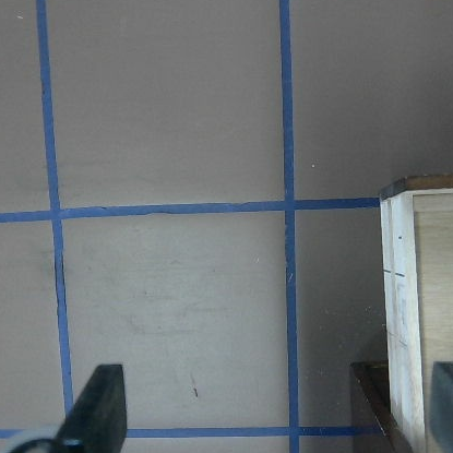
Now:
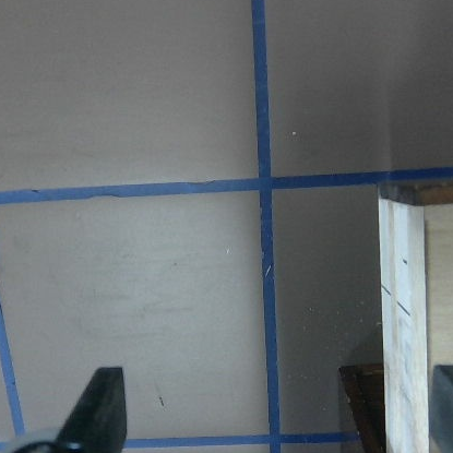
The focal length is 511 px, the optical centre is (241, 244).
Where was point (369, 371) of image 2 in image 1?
[377, 365]
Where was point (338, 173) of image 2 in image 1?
[349, 197]
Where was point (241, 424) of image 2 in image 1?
[265, 416]
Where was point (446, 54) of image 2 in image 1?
[432, 106]
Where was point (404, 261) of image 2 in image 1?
[399, 237]
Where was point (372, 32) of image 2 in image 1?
[374, 89]
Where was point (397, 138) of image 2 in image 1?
[395, 170]
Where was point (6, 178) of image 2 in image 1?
[81, 197]
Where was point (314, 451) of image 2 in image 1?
[329, 444]
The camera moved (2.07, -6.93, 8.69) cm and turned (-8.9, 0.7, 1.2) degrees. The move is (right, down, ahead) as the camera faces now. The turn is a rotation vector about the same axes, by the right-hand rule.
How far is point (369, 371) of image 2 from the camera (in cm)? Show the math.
Same point in image 1: (377, 365)
Lens distortion: small
Without the rotation = (377, 365) rotated by (8.9, -0.7, -1.2) degrees = (369, 281)
Parallax in y = 281 − 371 = -90 px
Pixels from centre = 281 − 244 = 37 px
Depth = (focal length × move down − pixels from centre × move ahead) / parallax = (511 × (-6.93) − 37 × 8.69) / (-90) = (-3541.23 − 321.53) / (-90) = -3862.76 / (-90) = 42.9 cm
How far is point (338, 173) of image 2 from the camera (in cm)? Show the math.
Same point in image 1: (349, 197)
Lens distortion: small
Without the rotation = (349, 197) rotated by (8.9, -0.7, -1.2) degrees = (343, 113)
Parallax in y = 113 − 173 = -60 px
Pixels from centre = 113 − 244 = -131 px
Depth = (focal length × move down − pixels from centre × move ahead) / parallax = (511 × (-6.93) − (-131) × 8.69) / (-60) = (-3541.23 − (-1138.39)) / (-60) = -2402.84 / (-60) = 40.0 cm
